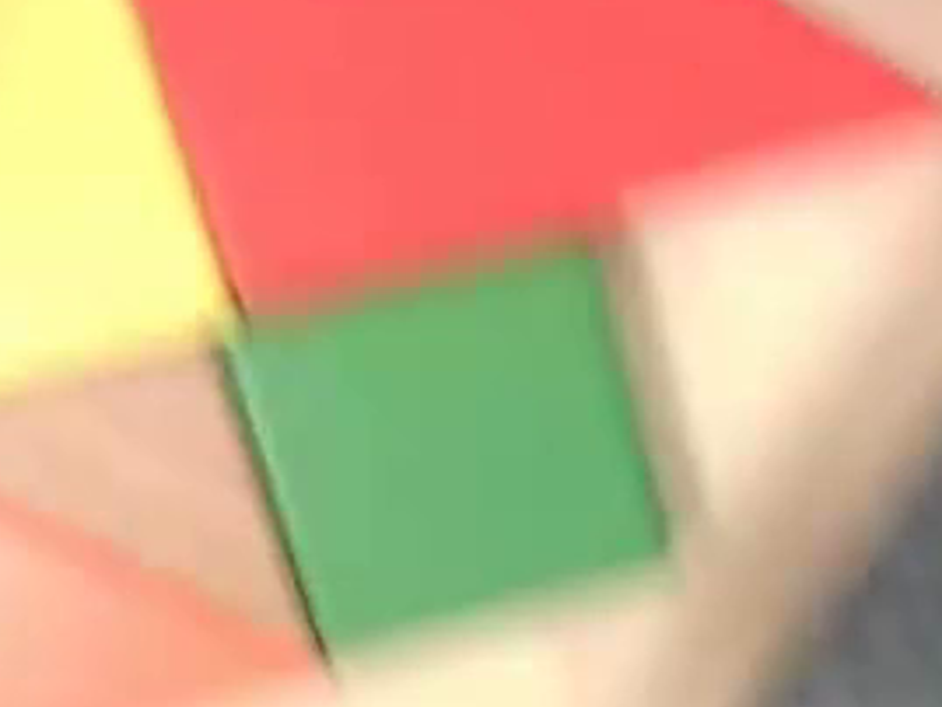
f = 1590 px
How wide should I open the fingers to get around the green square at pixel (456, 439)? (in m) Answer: ~0.036 meters
